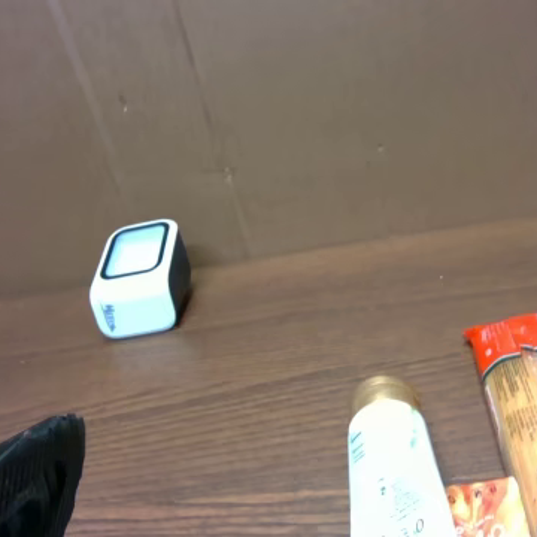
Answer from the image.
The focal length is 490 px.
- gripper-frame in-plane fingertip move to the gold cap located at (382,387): 4.2 centimetres to the right, 12.2 centimetres down
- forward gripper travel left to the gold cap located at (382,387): 17.1 centimetres
